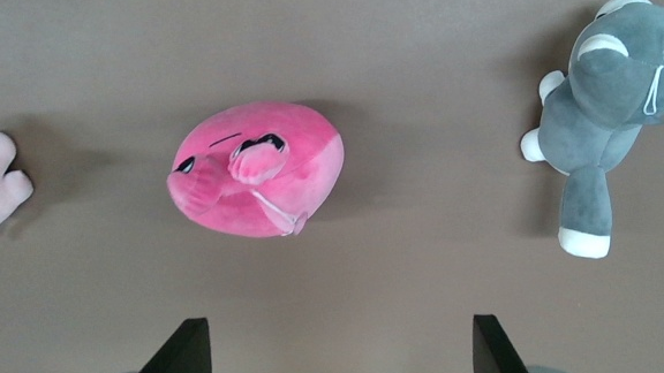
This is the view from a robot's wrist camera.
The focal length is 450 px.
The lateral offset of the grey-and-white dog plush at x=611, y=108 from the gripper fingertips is 24.0 cm right.
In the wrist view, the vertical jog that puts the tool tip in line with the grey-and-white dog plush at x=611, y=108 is 8.0 cm up.
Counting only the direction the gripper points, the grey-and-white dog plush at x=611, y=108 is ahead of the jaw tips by 26.4 cm.
